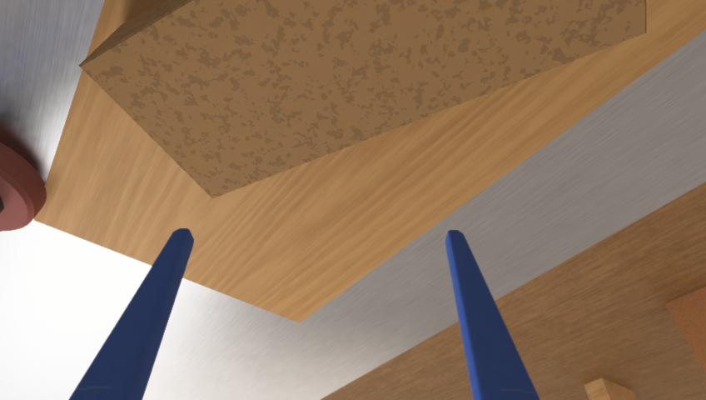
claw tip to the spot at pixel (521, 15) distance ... 5.2 inches
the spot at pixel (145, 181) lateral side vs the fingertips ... Left
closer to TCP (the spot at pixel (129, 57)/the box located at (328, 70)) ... The box located at (328, 70)
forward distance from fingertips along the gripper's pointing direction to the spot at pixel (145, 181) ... 5.9 inches
